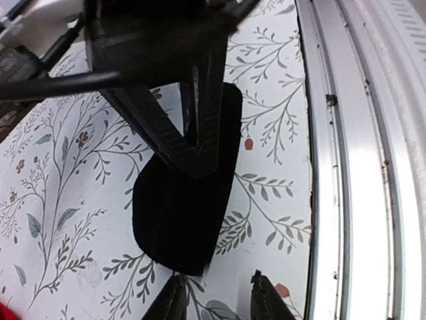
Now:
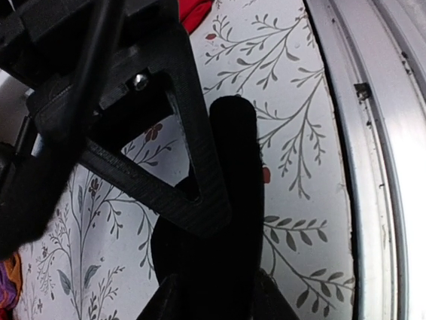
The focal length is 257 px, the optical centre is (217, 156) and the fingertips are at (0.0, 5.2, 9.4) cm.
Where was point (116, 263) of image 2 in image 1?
[98, 206]
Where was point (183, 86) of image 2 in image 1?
[213, 63]
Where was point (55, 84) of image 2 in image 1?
[125, 21]
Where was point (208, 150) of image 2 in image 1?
[215, 114]
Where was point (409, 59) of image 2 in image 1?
[370, 85]
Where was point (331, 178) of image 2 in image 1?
[299, 153]
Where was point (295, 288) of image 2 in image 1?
[265, 230]
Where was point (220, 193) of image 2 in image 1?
[214, 147]
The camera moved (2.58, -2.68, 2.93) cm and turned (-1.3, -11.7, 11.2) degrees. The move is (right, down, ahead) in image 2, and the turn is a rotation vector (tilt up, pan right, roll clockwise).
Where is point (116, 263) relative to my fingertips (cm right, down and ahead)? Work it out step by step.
In image 1: (98, 206)
Lens distortion: large, but it has little effect on this depth
Corrected for the turn = (98, 206) rotated by (1.3, 11.7, -11.2) degrees = (167, 213)
Disparity in x = 167 - 116 = 51 px
Pixels from centre = 167 - 217 = -50 px
Depth = (focal length × move right - pixels from centre × move ahead) / disparity = (257 × 2.58 - (-50) × 2.93) / 51 = (663.06 - (-146.5)) / 51 = 809.56 / 51 = 15.9 cm
Right of the camera ≈ -7.1 cm
Down from the camera ≈ 7.4 cm
From the fingertips = (right, down, depth) - fingertips = (-7.1, 7.4, 15.9) - (0.0, 5.2, 9.4) = (-7.1, 2.2, 6.5) cm
Is that point where the fingertips would close? no
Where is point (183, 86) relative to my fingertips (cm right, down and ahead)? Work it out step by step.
In image 1: (213, 63)
Lens distortion: small
Corrected for the turn = (213, 63) rotated by (1.3, 11.7, -11.2) degrees = (247, 53)
Disparity in x = 247 - 183 = 64 px
Pixels from centre = 247 - 217 = 30 px
Depth = (focal length × move right - pixels from centre × move ahead) / disparity = (257 × 2.58 - 30 × 2.93) / 64 = (663.06 - 87.9) / 64 = 575.16 / 64 = 9.0 cm
Right of the camera ≈ -1.2 cm
Down from the camera ≈ -2.6 cm
From the fingertips = (right, down, depth) - fingertips = (-1.2, -2.6, 9.0) - (0.0, 5.2, 9.4) = (-1.2, -7.8, -0.4) cm
Is that point where the fingertips would close? no
